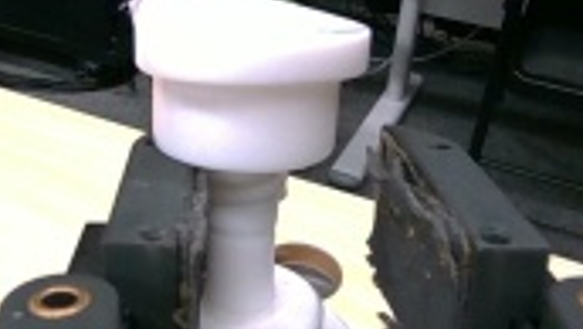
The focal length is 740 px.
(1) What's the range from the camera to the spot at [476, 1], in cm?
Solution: It's about 164.2cm away.
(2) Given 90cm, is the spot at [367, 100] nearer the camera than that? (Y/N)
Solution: N
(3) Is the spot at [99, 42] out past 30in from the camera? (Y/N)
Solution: Y
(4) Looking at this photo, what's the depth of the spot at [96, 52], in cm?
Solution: Looks like 178.9cm.
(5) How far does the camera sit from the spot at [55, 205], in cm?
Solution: About 46.3cm from the camera.
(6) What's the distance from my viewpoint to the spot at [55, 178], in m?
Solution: 0.485m, roughly.
